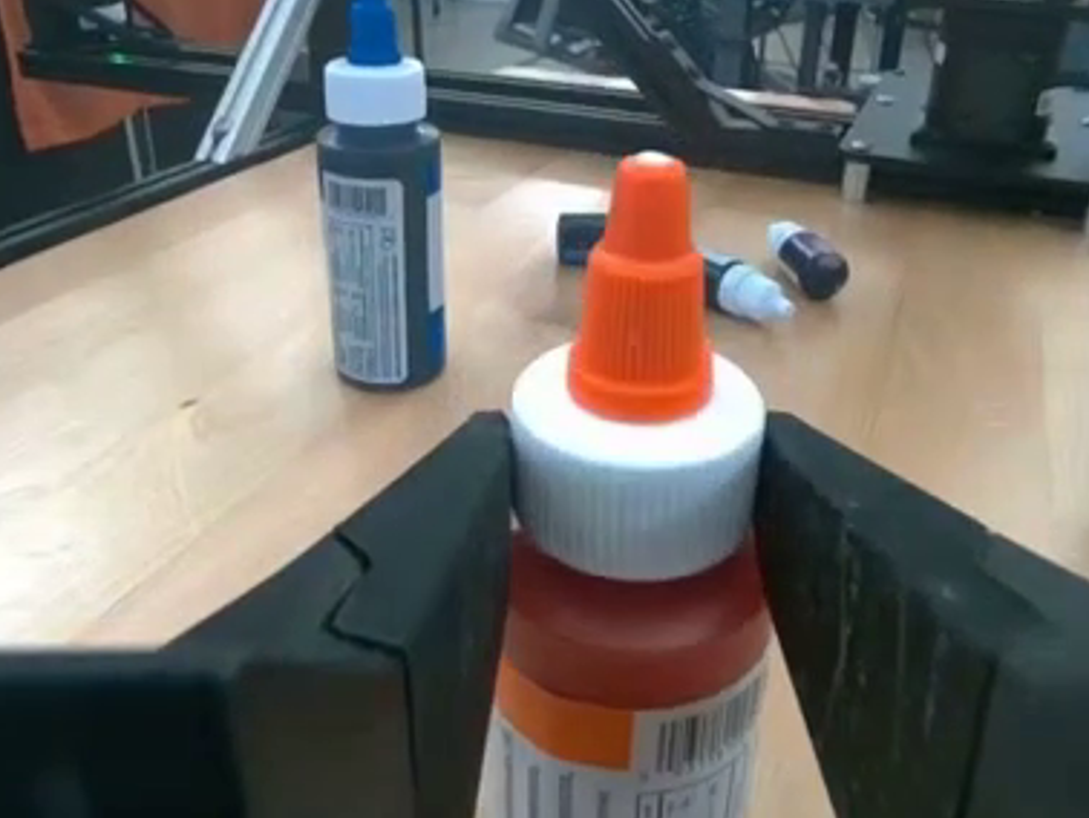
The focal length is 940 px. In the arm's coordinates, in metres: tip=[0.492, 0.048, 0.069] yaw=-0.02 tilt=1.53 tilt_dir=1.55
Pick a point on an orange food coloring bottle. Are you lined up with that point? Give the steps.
Orange food coloring bottle: pixel (629, 655)
Going straight down, the gripper lands at: (647, 470)
Offset right in the image ≈ -0.003 m
Offset up in the image ≈ -0.020 m
Image right, in the arm's axes = (cos(yaw), sin(yaw)) = (cos(-0.02), sin(-0.02)) = (1.000, -0.020)
Image up, in the arm's axes = (-sin(yaw), cos(yaw)) = (0.020, 1.000)
Move = offset right * image right + offset up * image up = -0.003 * (1.000, -0.020) + (-0.020) * (0.020, 1.000) = (-0.003, -0.020) m
Target = tip + move = (0.492, 0.048) + (-0.003, -0.020) = (0.489, 0.028) m
Length of the move = sqrt((-0.003)^2 + (-0.020)^2) = 0.02022 m
Lined up (within 0.02 m)? 0.02022 >= 0.02, so no
